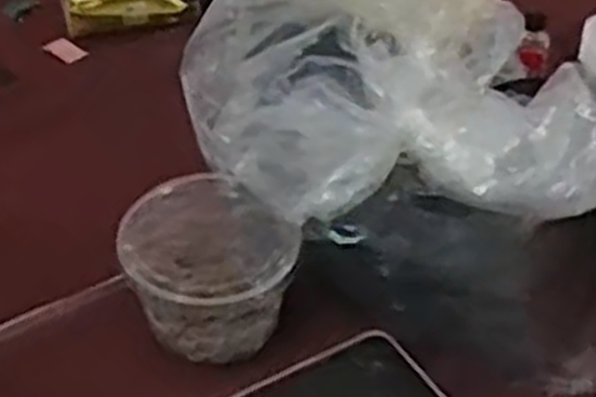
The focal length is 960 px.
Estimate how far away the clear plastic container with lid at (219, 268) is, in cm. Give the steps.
Edges: (209, 172), (209, 363)
Actual span: about 12.8 cm
Apparent span = 363 - 172 = 191 px
Depth = focal length * actual span / apparent span = 960 * 12.8 / 191 = 64.3 cm
